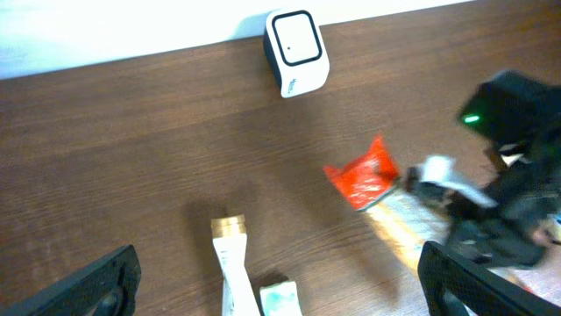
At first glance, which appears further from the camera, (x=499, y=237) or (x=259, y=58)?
(x=259, y=58)

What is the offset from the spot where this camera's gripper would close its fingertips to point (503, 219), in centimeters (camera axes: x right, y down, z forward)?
(21.3, 2.4, 17.4)

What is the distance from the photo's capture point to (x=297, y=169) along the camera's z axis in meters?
0.485

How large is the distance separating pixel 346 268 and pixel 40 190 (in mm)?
476

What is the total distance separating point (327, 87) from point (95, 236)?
0.455 metres

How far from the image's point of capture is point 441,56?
0.610 metres

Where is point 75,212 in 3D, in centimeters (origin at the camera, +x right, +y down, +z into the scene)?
(-30.3, 7.9, 41.4)

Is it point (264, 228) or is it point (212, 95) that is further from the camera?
point (212, 95)

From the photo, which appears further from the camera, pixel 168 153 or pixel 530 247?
pixel 168 153

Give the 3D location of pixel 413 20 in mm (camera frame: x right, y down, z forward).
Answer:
(291, -306, 626)

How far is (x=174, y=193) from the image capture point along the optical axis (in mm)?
443

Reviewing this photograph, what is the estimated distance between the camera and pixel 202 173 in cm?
45.9

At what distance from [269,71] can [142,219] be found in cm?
33.1

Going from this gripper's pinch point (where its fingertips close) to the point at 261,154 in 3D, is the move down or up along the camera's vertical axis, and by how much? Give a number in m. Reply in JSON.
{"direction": "up", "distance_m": 0.042}

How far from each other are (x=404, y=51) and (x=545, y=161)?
16.74 inches

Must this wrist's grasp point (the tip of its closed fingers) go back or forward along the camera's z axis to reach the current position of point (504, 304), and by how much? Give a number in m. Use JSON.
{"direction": "back", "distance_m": 0.035}

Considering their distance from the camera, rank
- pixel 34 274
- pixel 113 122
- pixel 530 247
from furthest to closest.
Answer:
pixel 113 122 > pixel 34 274 > pixel 530 247

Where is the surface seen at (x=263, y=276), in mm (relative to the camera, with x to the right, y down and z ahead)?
(-28, 178, 427)

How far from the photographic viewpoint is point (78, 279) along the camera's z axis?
7.1 centimetres

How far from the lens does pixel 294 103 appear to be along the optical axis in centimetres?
52.0

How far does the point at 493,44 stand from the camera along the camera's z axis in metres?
0.645

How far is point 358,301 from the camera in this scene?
43.8 cm

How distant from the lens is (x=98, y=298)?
0.077m

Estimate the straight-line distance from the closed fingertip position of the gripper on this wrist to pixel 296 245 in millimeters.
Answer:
368

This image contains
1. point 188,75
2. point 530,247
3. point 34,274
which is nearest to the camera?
point 530,247

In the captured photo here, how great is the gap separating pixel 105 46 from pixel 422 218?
1.756 feet

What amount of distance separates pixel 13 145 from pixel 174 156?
9.34 inches
